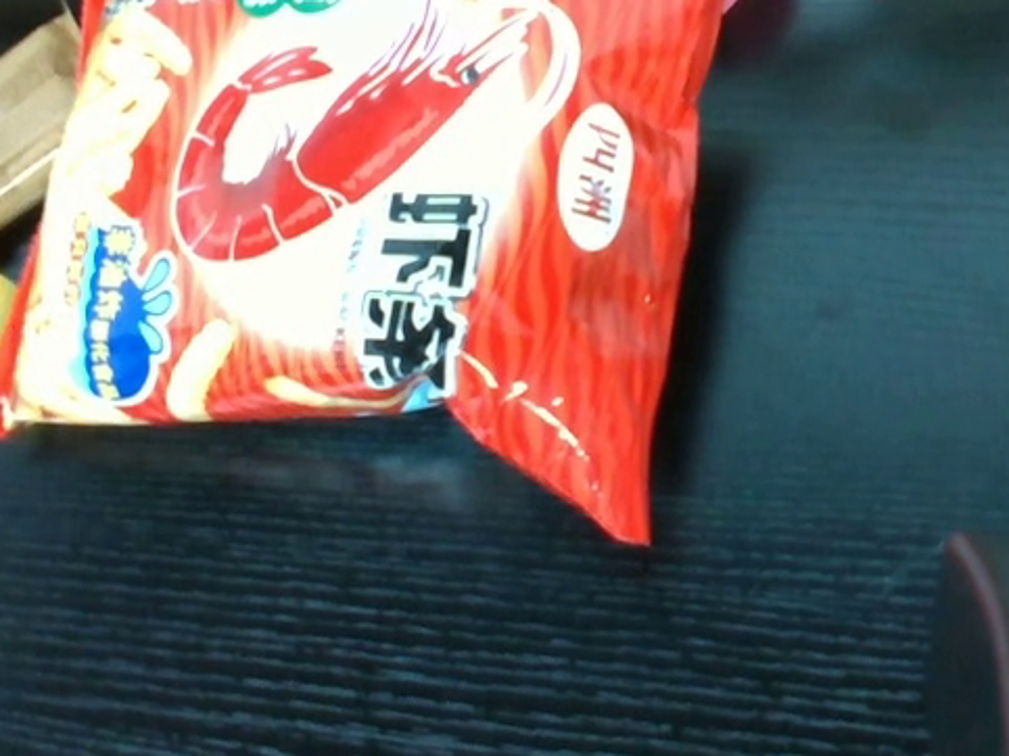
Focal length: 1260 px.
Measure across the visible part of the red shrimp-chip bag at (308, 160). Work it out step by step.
Physical span ≈ 17.5 cm
Edges: (69, 123), (688, 221)
Apparent span = √((688 - 69)² + (221 - 123)²) = 627 px
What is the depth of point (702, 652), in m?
0.312
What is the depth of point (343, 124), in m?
0.314
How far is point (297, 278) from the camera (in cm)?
30.9
